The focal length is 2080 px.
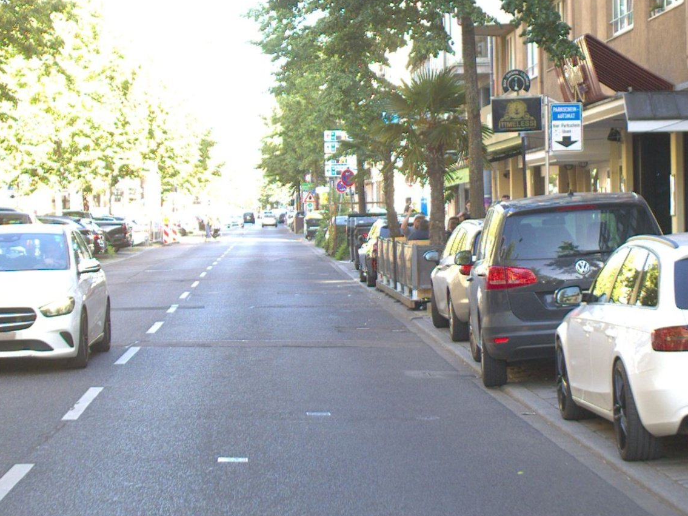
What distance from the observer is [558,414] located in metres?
16.4

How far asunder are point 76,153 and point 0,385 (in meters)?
60.3

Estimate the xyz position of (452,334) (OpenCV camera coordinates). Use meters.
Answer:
(1.39, 0.97, 26.67)

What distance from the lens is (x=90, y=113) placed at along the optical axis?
7851 cm

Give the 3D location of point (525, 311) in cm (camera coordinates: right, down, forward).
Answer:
(162, 48, 1861)

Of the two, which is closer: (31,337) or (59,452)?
(59,452)

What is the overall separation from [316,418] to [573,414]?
1.99m

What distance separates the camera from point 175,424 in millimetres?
15506

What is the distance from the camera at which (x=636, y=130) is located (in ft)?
134

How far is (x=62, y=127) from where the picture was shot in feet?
256

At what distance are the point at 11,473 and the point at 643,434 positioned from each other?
3856 millimetres

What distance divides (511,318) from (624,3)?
2502cm

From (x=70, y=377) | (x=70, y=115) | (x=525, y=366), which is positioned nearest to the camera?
(x=525, y=366)

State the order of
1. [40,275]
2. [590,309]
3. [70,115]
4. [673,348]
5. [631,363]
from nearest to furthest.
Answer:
[673,348], [631,363], [590,309], [40,275], [70,115]

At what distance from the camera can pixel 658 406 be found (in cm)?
1254

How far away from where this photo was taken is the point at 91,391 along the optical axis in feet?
60.9

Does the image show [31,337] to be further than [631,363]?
Yes

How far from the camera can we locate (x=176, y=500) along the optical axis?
37.2 feet

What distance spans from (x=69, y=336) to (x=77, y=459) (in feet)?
26.9

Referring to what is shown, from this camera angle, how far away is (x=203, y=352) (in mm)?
23487

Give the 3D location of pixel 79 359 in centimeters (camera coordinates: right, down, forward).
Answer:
(-290, 110, 2275)

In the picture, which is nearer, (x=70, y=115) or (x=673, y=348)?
(x=673, y=348)

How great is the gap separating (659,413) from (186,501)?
308cm
